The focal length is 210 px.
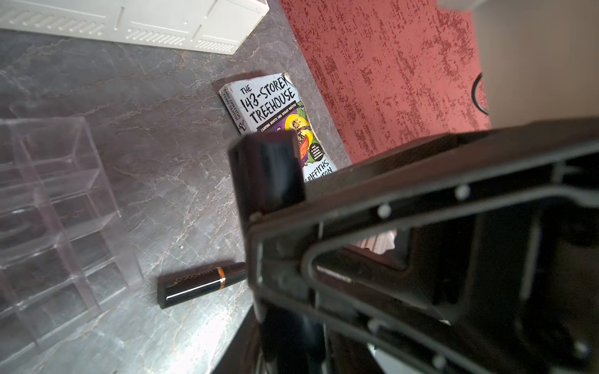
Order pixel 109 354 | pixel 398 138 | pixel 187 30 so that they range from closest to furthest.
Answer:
pixel 109 354
pixel 187 30
pixel 398 138

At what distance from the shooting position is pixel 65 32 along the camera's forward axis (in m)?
0.173

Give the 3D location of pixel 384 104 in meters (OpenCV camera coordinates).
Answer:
(0.230, -0.199, 0.552)

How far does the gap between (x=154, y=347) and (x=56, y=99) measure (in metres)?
0.195

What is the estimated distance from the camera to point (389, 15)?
1.580 feet

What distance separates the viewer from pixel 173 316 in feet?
0.591

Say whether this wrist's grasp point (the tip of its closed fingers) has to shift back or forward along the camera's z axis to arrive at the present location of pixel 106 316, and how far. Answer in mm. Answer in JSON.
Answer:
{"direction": "forward", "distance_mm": 55}

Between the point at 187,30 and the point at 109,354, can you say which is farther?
the point at 187,30

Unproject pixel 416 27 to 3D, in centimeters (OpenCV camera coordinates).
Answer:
(26.5, -33.0, 46.7)

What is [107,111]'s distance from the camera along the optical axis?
0.608 ft

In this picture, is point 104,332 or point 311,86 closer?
point 104,332

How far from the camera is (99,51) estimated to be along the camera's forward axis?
193 mm

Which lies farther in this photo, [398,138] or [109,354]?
[398,138]

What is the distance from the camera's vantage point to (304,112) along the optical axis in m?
0.371

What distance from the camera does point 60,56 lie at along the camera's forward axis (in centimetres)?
17.1

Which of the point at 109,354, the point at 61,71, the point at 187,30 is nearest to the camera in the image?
the point at 109,354

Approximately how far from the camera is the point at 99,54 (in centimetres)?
19.2

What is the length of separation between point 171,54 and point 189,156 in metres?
0.121

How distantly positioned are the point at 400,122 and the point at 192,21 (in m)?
0.501

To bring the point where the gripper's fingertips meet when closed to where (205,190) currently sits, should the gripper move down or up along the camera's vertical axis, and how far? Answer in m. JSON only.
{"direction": "up", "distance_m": 0.045}

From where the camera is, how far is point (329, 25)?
1.786 ft

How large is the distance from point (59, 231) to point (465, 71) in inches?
26.31

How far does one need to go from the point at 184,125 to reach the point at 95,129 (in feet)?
0.250

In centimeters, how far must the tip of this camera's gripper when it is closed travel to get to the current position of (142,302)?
14.7

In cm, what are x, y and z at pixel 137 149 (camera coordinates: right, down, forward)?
(-14.7, -3.1, 19.4)

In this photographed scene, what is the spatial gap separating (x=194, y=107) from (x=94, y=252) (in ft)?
0.554

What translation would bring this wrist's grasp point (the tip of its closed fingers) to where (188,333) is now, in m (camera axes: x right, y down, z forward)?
(-0.095, 0.072, 0.090)
